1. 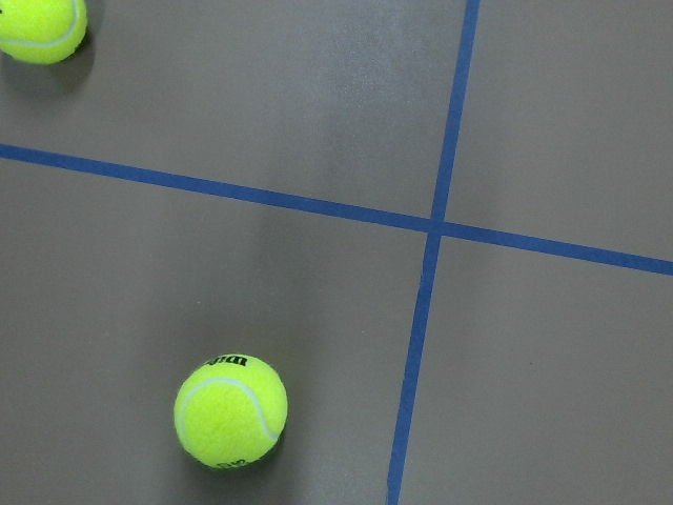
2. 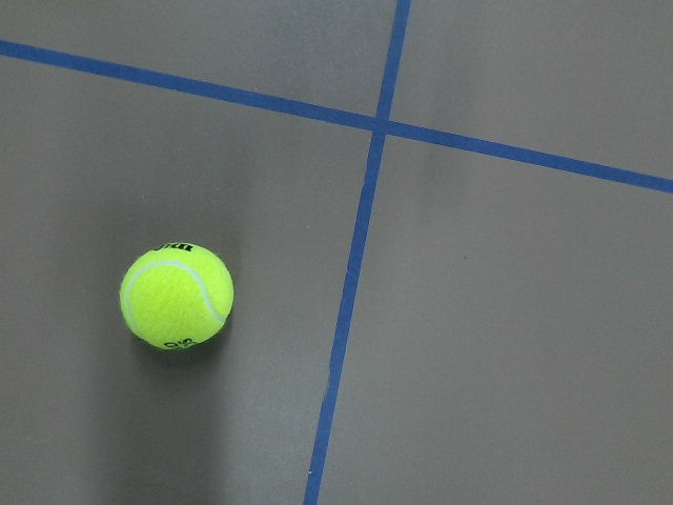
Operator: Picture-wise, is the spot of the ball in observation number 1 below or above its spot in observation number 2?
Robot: below
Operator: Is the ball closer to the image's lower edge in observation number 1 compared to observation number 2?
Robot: yes
